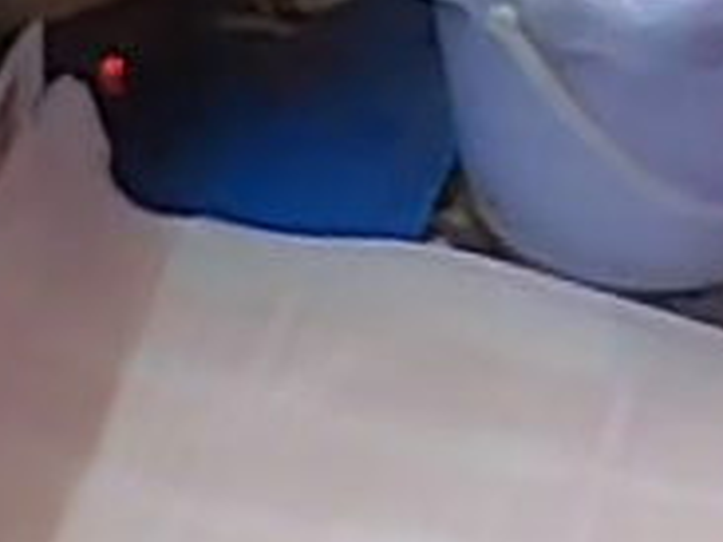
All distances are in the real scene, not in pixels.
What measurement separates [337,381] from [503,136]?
10.1 cm

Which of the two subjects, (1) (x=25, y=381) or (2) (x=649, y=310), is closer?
(1) (x=25, y=381)

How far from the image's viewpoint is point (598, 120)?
639mm

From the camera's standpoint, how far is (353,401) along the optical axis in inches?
25.69

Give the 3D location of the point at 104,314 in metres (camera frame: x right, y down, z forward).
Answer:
(-0.073, 0.012, 0.648)

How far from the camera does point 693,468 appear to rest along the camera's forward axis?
63.3 centimetres

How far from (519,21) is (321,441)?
128mm

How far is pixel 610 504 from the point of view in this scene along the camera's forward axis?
2.043 feet

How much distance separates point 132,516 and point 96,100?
15.6cm

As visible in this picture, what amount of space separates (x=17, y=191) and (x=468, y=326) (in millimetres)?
139

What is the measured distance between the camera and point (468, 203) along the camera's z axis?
762 mm

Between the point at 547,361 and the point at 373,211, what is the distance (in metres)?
0.124

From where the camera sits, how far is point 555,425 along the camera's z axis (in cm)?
64.6

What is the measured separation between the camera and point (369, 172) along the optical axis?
79.0 cm

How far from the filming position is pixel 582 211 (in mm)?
708

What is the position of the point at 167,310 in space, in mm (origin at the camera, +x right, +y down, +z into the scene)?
(-56, 11, 663)

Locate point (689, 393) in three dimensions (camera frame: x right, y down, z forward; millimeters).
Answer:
(94, 35, 660)

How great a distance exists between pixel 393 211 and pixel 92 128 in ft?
0.410

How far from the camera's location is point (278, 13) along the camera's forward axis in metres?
0.837
